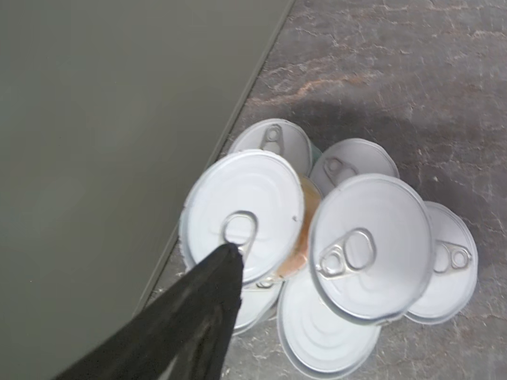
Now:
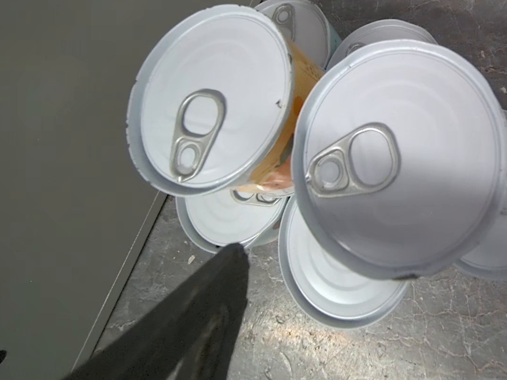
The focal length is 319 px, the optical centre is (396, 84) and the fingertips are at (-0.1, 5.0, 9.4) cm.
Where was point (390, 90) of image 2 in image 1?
[367, 206]
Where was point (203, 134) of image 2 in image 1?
[241, 243]
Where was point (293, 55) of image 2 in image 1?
[302, 184]
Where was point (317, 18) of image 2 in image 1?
[300, 135]
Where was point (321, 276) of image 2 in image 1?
[312, 341]
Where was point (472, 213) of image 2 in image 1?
[417, 278]
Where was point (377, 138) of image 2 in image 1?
[361, 237]
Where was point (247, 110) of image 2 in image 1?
[273, 224]
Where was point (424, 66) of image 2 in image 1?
[387, 190]
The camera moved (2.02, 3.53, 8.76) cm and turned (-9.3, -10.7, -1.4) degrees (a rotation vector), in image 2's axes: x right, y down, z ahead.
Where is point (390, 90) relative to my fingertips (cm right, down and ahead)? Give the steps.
Match in image 1: (367, 206)
Lens distortion: small, but non-square pixels can throw off triangulation
Depth ≈ 11.3 cm
Right of the camera = (x - centre x) * depth / focal length = (390 - 396) * 11.3 / 319 = -0.2 cm
Down from the camera = (y - centre y) * depth / focal length = (90 - 84) * 11.3 / 319 = 0.2 cm
From the fingertips = (right, down, depth) - fingertips = (-0.2, 0.2, 11.3) - (-0.1, 5.0, 9.4) = (-0.1, -4.8, 1.9) cm
Would closing now pinch that exact spot? no
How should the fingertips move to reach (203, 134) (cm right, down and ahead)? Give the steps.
Match in image 1: (241, 243)
Lens distortion: small
Corrected for the turn = (241, 243) rotated by (9.3, 10.7, 1.4) degrees = (313, 172)
Disparity in x = 313 - 203 = 110 px
Pixels from centre = 313 - 396 = -83 px
Depth = (focal length * move right - pixels from centre * move ahead) / disparity = (319 * 2.02 - (-83) * 8.76) / 110 = (644.38 - (-727.08)) / 110 = 1371.46 / 110 = 12.5 cm
Right of the camera ≈ -7.6 cm
Down from the camera ≈ 1.8 cm
From the fingertips = (right, down, depth) - fingertips = (-7.6, 1.8, 12.5) - (-0.1, 5.0, 9.4) = (-7.5, -3.2, 3.1) cm
Would closing now pinch that exact spot? no
